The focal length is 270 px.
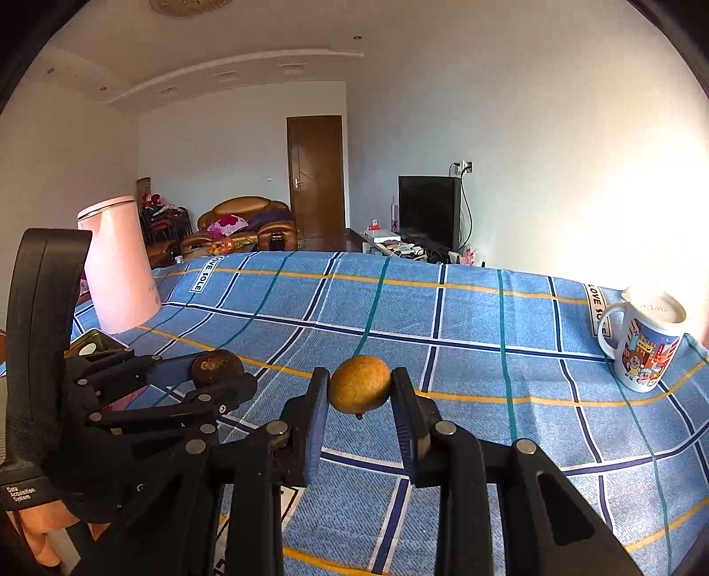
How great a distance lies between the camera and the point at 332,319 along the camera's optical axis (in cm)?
32.8

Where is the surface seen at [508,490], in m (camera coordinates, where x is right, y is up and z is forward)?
(0.042, -0.052, 0.054)

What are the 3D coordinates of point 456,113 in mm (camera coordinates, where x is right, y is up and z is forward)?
(638, 1234, 1351)

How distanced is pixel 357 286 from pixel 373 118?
3.207 metres

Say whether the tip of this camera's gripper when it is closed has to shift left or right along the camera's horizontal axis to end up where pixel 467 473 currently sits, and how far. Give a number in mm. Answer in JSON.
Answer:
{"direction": "right", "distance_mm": 26}

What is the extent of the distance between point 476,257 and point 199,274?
1380 millimetres

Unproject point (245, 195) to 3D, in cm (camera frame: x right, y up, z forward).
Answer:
(-172.5, 168.8, 371.0)

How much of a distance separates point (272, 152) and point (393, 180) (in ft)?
7.452

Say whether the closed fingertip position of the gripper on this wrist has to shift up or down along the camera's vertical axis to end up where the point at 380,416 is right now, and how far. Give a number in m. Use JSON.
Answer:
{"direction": "down", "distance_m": 0.053}

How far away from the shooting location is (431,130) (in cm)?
167.8

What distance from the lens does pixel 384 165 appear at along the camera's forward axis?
104.95 inches

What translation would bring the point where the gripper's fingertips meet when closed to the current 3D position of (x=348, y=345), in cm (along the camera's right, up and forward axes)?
(-1.1, -0.8, 16.4)

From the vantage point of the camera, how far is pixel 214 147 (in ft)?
10.643

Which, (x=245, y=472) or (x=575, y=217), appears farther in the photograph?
(x=575, y=217)

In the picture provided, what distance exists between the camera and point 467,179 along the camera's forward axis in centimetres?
145.3

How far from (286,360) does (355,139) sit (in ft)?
13.240

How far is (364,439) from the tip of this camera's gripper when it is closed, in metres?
0.084

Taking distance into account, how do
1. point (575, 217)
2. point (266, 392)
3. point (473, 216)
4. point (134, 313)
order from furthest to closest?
point (473, 216), point (575, 217), point (134, 313), point (266, 392)

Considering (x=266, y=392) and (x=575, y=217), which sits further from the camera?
(x=575, y=217)

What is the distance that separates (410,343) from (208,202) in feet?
14.256

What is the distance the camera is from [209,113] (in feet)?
9.742

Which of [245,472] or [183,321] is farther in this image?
[183,321]

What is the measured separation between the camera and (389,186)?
2640 millimetres

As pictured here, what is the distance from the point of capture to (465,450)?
6.4 centimetres

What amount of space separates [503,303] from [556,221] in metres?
0.996

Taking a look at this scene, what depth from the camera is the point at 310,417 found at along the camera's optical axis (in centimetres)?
8.2

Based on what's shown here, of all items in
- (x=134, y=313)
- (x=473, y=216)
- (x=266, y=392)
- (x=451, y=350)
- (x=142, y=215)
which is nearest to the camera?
(x=266, y=392)
